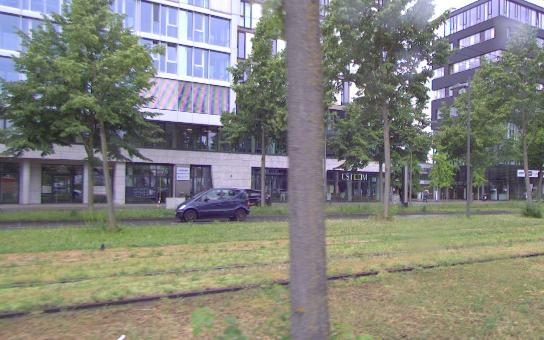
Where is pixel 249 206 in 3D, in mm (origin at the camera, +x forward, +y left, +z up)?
(21382, 1087, -1778)

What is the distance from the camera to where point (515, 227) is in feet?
45.1

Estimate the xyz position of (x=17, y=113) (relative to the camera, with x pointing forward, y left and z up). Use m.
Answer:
(22.00, 12.28, 2.61)

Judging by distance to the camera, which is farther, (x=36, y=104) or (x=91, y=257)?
(x=36, y=104)

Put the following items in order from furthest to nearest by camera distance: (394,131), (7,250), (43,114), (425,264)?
1. (394,131)
2. (43,114)
3. (7,250)
4. (425,264)

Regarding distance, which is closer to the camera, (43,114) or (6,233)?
(6,233)

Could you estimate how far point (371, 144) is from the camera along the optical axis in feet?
96.2

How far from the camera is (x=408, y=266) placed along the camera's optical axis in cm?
740

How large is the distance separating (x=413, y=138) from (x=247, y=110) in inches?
473

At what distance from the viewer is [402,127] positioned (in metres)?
30.3

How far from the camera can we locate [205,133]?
39840 mm

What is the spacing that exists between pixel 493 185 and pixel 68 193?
52.7 meters

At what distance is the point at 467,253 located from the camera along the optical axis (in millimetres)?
8220

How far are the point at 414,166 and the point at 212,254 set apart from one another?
54532 millimetres

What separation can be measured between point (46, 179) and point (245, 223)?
2780 centimetres

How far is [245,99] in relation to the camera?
26.1m

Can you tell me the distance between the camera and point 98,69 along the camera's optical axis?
530 inches

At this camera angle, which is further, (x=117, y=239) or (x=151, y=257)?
(x=117, y=239)

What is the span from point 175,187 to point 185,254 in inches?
1190

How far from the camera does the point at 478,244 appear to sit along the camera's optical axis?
9.62m

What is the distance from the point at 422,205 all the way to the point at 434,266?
22681mm

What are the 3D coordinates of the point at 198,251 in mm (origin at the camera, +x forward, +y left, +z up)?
(8476, 1419, -1540)

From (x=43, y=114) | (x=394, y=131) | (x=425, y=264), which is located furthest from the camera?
(x=394, y=131)
